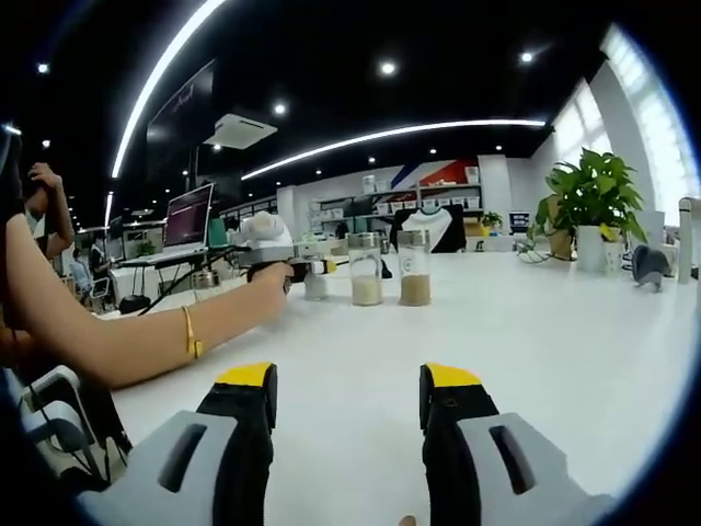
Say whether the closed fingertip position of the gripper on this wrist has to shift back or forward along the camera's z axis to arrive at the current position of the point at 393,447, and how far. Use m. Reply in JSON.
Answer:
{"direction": "back", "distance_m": 0.023}

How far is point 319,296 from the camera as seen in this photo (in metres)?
0.450

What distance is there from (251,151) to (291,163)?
4.905 ft

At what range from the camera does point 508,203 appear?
3.945 meters

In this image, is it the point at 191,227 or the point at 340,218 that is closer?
the point at 191,227

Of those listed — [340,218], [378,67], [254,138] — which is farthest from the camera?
[340,218]

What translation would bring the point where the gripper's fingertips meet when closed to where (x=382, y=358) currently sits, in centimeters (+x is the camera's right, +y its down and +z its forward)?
(2.4, 4.1, 8.9)

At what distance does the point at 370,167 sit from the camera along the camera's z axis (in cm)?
549.0

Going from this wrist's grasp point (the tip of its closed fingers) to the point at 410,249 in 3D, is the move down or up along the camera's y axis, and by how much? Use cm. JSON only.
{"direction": "up", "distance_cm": 7.7}

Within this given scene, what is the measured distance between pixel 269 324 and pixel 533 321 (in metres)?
0.379

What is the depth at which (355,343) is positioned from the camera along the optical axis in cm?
25.7

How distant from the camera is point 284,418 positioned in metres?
0.136

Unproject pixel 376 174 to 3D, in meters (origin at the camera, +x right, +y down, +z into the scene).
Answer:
(0.715, -2.238, 5.561)

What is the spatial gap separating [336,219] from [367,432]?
5.692m

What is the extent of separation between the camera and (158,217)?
14.183 ft

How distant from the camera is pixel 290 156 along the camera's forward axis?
444.5 centimetres

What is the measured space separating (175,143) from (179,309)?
831 mm

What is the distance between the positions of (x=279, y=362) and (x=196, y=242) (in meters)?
0.707

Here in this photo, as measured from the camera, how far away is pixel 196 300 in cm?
29.1

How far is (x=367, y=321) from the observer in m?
0.321

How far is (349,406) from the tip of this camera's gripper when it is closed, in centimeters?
5.7

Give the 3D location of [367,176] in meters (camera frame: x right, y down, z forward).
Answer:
(0.470, -2.086, 5.345)

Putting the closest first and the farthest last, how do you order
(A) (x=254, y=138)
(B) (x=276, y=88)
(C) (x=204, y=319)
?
1. (C) (x=204, y=319)
2. (B) (x=276, y=88)
3. (A) (x=254, y=138)

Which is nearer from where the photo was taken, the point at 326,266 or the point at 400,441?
the point at 400,441

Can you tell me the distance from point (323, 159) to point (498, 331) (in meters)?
5.804

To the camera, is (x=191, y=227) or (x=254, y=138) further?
(x=254, y=138)

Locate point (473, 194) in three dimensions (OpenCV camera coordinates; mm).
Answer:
(2706, -1473, 4310)
